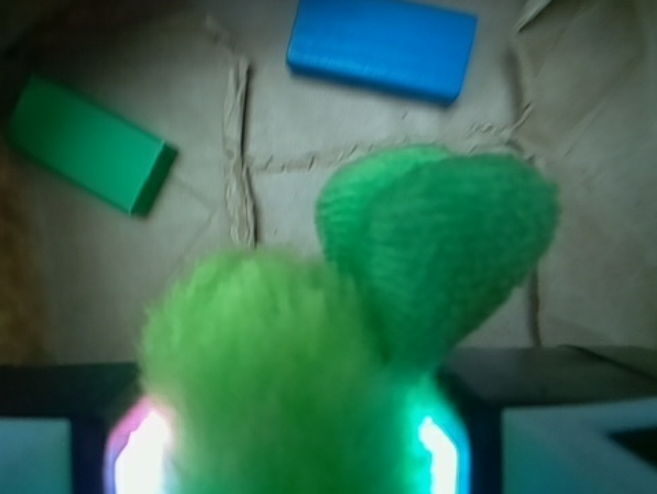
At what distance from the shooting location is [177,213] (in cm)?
17.3

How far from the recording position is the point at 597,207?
17.2 centimetres

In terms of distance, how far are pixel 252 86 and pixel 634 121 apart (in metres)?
0.143

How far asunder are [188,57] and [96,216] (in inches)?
2.91

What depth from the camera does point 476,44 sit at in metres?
0.173

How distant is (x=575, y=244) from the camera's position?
0.554 feet

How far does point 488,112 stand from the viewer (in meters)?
0.174

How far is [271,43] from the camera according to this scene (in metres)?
0.173

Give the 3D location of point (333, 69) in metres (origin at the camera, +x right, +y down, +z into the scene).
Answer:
(0.002, -0.063, 0.160)

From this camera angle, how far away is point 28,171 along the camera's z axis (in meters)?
0.170

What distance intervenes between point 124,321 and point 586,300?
173 mm

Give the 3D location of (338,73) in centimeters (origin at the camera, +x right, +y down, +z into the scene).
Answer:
(0.4, -6.2, 16.2)

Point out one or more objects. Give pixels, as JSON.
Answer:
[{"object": "green animal", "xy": [303, 363]}]

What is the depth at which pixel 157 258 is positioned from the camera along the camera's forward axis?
17.4cm

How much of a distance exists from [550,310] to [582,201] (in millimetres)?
41
